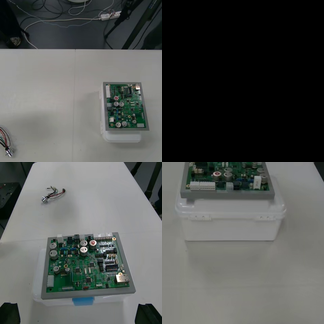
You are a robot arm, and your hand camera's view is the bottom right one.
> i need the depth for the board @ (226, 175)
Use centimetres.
49.0 centimetres
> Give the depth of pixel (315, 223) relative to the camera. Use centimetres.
66.2 centimetres
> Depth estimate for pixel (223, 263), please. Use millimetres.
523 millimetres
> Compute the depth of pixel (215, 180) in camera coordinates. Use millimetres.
492 millimetres
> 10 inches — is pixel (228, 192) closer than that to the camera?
no
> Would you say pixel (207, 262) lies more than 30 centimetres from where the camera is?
yes
